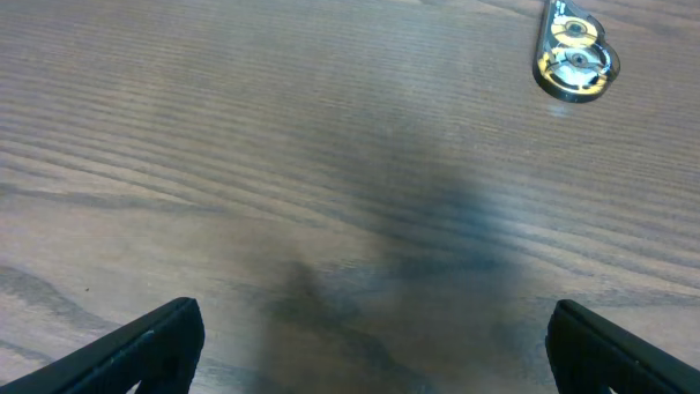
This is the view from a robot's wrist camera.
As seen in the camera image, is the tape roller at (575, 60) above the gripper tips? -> Yes.
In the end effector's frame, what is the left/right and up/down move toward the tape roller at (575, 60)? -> The gripper should go 123mm to the right and 42mm up.
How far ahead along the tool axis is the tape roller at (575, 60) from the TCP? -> 165mm more.
